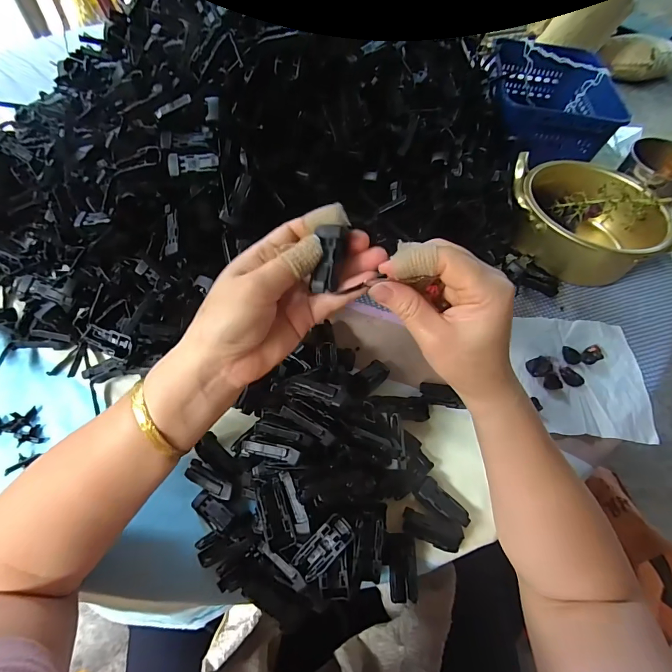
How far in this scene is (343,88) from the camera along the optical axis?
0.355 metres

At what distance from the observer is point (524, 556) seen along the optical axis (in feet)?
0.956

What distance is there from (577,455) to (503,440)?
0.146 meters

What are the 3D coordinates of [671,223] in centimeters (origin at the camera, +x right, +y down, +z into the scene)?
(40.3, -13.5, 45.7)

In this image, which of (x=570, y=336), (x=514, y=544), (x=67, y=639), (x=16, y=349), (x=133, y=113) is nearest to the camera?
(x=67, y=639)

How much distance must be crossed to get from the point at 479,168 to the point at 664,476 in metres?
1.274

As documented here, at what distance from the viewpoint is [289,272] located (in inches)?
8.99

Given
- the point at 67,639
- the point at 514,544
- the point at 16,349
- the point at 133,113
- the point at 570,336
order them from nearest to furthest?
1. the point at 67,639
2. the point at 514,544
3. the point at 133,113
4. the point at 16,349
5. the point at 570,336

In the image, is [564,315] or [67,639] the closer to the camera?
[67,639]

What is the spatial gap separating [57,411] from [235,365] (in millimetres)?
239

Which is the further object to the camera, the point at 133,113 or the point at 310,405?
the point at 133,113

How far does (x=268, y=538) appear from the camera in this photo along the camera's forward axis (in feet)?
0.868

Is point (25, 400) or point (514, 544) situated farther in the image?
point (25, 400)

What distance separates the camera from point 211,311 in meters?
0.224

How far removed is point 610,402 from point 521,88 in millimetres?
629

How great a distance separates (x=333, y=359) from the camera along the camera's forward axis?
356 mm

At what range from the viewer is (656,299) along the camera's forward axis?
470 mm

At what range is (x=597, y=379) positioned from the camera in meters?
0.404

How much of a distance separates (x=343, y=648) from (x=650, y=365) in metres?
0.514

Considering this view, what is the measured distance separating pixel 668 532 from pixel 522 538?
122.5 cm

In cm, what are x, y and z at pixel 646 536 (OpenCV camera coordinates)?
(46.9, 30.3, 57.5)

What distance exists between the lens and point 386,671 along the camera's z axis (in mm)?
473

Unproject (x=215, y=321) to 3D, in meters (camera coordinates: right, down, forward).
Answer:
(-0.070, -0.008, 0.222)
